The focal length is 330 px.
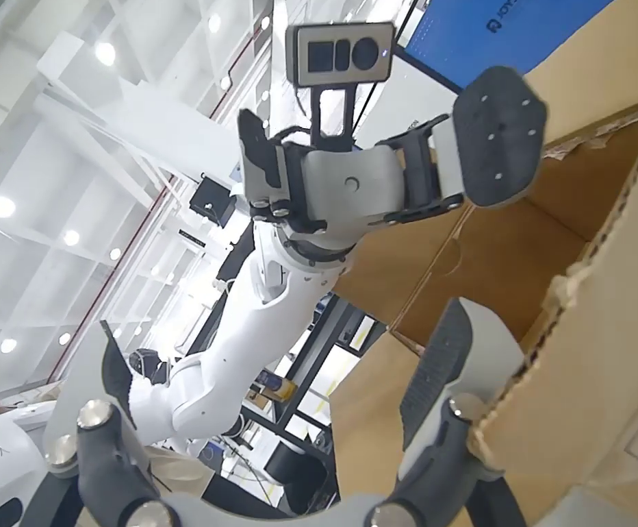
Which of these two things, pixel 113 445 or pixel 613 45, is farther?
pixel 613 45

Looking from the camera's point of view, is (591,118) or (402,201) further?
(591,118)

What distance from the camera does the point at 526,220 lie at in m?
0.442

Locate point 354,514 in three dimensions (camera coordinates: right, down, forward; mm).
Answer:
(6, 46, 57)

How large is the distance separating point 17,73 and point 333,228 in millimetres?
4667

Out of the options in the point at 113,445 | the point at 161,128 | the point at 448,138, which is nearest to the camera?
the point at 113,445

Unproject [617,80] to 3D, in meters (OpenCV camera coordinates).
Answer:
(0.223, -0.137, 0.255)

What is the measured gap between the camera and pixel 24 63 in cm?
313.2

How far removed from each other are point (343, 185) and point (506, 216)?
12.75 inches

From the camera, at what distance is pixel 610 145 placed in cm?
32.5

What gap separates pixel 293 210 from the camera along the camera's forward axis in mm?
211

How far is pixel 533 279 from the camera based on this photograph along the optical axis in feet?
1.464

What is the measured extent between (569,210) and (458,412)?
1.468ft

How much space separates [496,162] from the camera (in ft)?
0.505

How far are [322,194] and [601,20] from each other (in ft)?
1.071

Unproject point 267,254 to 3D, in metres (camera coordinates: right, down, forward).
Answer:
(-0.050, -0.004, 0.309)

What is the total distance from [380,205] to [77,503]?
188mm

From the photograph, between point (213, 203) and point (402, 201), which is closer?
point (402, 201)

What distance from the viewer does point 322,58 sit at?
219mm

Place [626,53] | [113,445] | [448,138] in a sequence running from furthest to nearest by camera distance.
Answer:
[626,53] → [448,138] → [113,445]

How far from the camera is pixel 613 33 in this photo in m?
0.283

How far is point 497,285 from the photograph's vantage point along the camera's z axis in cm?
44.9

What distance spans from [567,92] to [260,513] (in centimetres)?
104.6
